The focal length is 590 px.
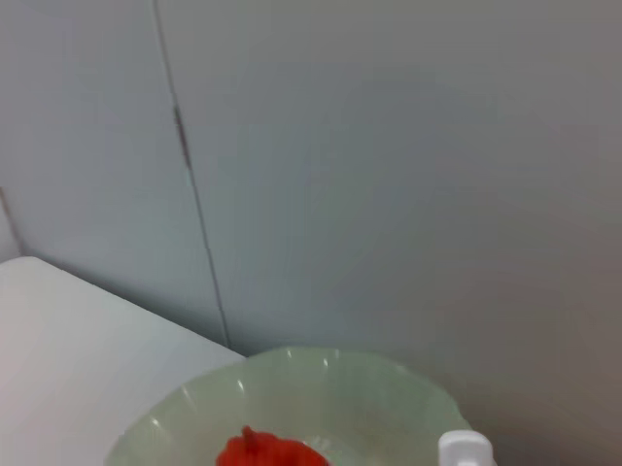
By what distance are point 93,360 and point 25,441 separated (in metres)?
0.096

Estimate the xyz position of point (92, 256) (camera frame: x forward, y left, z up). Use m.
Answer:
(0.668, 0.253, -0.026)

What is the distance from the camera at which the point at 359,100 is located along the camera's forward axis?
0.341m

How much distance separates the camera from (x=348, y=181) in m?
0.372

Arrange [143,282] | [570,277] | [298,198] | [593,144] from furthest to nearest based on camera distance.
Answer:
1. [143,282]
2. [298,198]
3. [570,277]
4. [593,144]

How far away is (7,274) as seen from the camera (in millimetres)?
718

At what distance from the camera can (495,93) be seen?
28.6 cm

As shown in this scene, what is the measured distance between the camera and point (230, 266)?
1.643ft

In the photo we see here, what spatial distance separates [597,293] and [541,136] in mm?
84

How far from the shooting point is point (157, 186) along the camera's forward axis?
0.520 meters

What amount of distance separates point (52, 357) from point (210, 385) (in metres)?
0.225

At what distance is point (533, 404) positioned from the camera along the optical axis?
35.1 centimetres

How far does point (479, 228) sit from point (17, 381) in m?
0.419

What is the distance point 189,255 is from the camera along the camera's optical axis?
53.7 cm

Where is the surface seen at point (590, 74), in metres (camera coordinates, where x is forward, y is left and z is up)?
(0.256, -0.117, 0.069)

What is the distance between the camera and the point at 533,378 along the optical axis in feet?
1.126

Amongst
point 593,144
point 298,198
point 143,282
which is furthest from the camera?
point 143,282

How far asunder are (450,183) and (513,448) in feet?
0.590

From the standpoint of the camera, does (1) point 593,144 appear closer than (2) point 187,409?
Yes

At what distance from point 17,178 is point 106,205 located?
187 millimetres

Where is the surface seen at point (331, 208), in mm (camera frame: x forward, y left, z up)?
(392, -10, 17)

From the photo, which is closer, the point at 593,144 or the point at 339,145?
the point at 593,144
